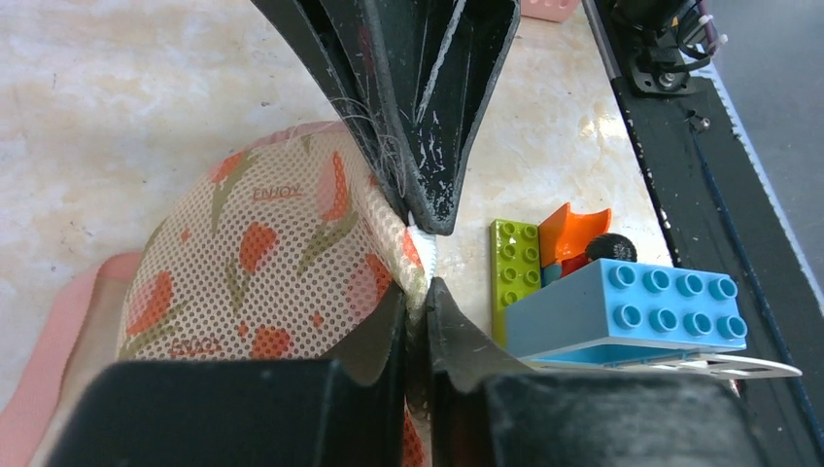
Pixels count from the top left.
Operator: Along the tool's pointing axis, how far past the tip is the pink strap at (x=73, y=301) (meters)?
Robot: Estimated 0.034 meters.
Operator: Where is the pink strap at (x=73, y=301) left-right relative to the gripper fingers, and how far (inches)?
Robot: Should be 7.3 inches to the left.
